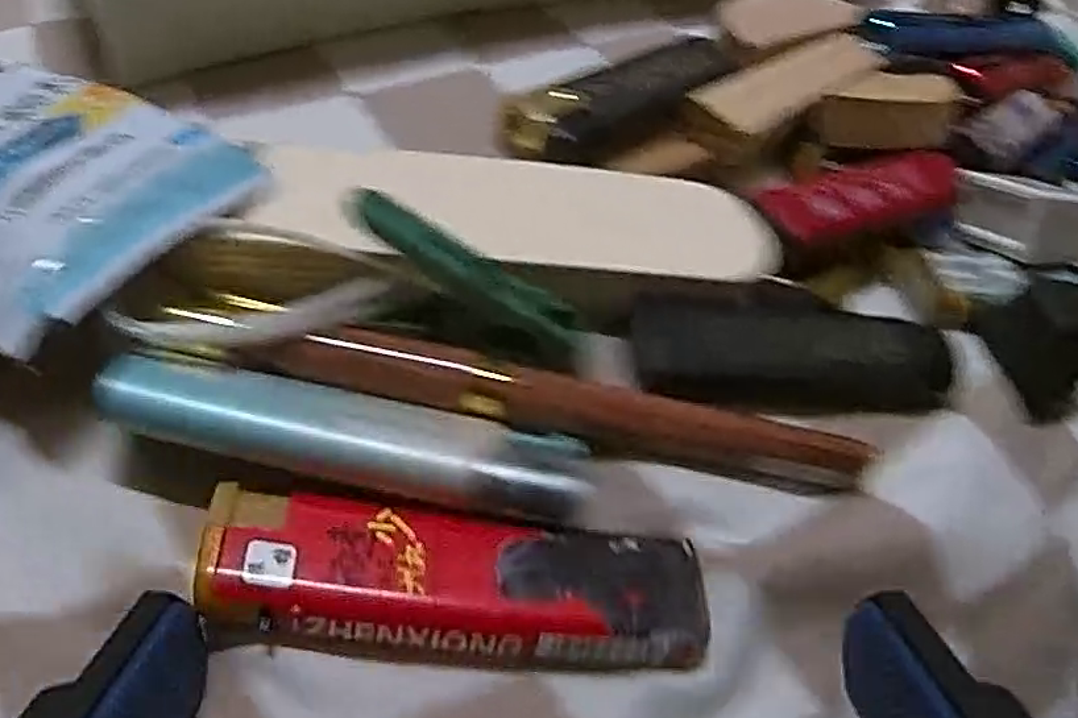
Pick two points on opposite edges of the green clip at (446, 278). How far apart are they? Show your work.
Actual size ≈ 4.6 cm
Edges: (366, 230), (576, 356)
Size in pixels = sqrt((576 - 366)^2 + (356 - 230)^2) = 245 px
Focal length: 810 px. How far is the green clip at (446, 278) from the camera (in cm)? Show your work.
Depth = focal length * actual size / size in pixels = 810 * 4.6 / 245 = 15.2 cm
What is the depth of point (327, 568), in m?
0.114
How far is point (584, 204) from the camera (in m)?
0.170
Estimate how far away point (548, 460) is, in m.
0.130
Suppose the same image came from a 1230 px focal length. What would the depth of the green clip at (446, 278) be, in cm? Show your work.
Depth = focal length * actual size / size in pixels = 1230 * 4.6 / 245 = 23.1 cm
